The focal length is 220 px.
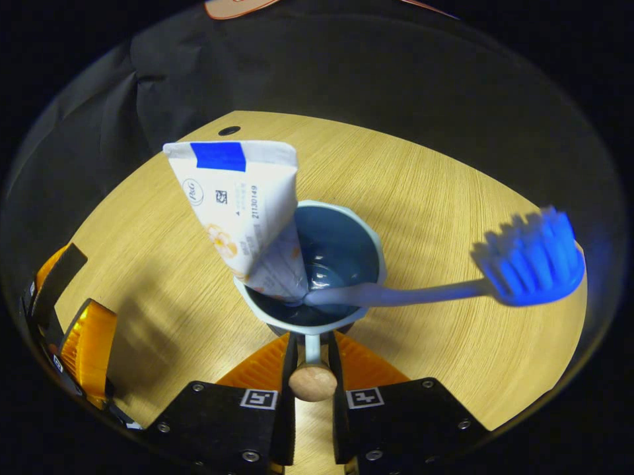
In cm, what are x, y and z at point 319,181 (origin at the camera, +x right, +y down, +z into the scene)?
(0.4, -9.9, 31.8)

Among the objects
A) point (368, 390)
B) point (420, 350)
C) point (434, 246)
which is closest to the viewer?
point (368, 390)

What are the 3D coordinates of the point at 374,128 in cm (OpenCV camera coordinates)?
(12.5, -26.7, 38.8)

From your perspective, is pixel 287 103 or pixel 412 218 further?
pixel 287 103

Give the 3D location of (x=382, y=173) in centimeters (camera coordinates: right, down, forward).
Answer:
(10.7, -11.9, 32.2)

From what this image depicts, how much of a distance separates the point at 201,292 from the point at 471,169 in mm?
534

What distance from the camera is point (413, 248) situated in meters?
0.240

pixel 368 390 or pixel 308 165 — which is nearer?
pixel 368 390

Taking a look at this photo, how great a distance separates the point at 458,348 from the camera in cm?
15.9

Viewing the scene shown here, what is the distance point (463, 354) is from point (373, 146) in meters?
0.410

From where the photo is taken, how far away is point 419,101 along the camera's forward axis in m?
0.266

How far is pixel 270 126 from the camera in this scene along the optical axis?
420 mm

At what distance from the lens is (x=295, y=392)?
7.1cm

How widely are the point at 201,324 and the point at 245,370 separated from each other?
149 millimetres

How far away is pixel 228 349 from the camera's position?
17.8cm

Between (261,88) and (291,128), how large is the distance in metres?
0.160

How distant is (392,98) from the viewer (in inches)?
11.37

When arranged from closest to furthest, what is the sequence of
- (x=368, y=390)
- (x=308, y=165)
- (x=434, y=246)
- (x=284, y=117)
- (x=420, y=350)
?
(x=368, y=390)
(x=420, y=350)
(x=434, y=246)
(x=308, y=165)
(x=284, y=117)

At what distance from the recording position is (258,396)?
2.25 inches

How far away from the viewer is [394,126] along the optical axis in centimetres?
35.7

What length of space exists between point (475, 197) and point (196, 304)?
0.464m

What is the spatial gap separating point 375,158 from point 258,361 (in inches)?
14.68

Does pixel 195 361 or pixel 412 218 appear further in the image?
pixel 412 218
